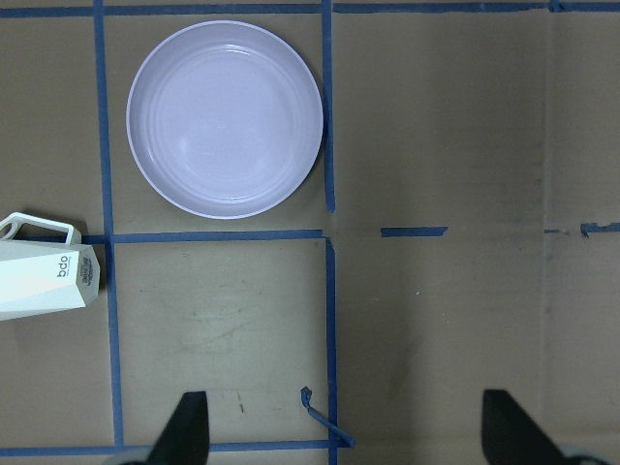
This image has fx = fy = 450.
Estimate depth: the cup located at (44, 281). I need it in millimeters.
About 423 mm.
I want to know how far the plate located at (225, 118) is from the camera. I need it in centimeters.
About 47.8 cm.
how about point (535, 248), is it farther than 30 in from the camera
No.
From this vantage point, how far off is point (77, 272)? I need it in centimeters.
About 43.3 cm.
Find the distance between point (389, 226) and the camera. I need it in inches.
About 19.4 in.
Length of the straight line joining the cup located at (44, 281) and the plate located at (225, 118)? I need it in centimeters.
About 23.9 cm.
